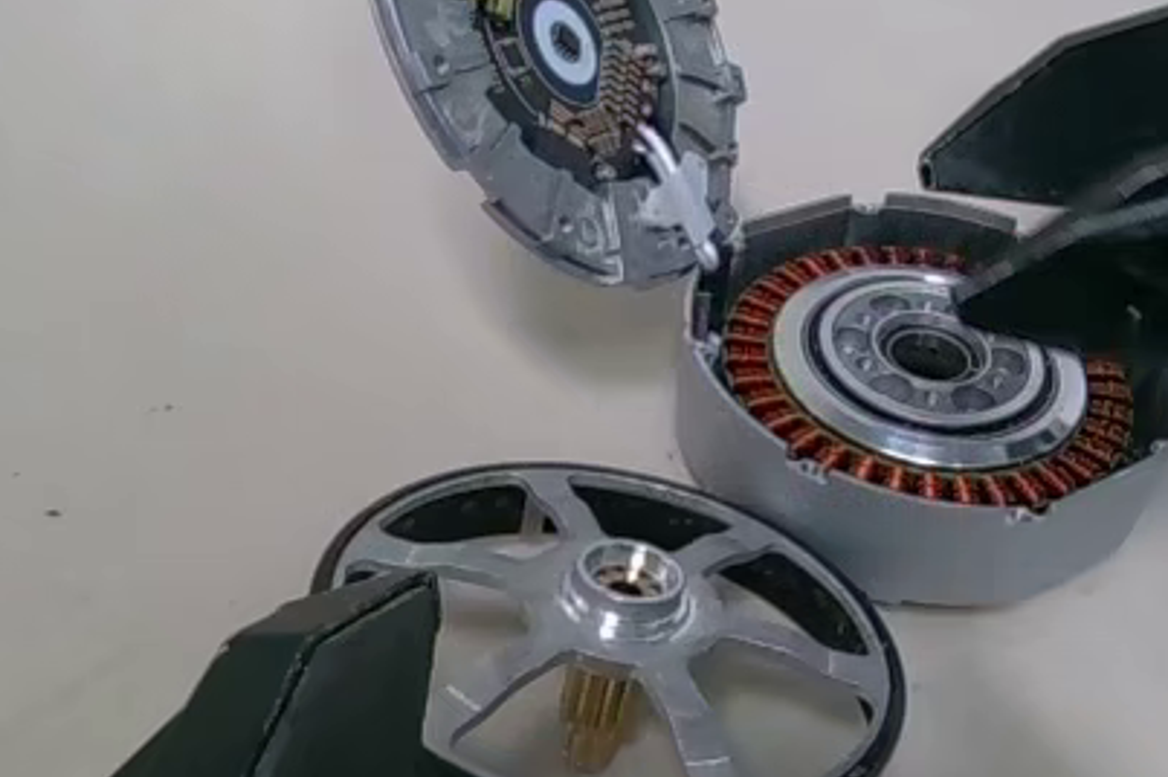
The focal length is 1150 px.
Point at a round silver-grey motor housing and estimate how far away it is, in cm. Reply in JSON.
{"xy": [960, 462], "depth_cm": 18.2}
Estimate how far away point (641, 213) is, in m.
0.20
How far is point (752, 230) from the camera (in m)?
0.22
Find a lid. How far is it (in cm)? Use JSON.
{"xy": [566, 76], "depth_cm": 19.2}
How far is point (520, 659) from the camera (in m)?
0.14
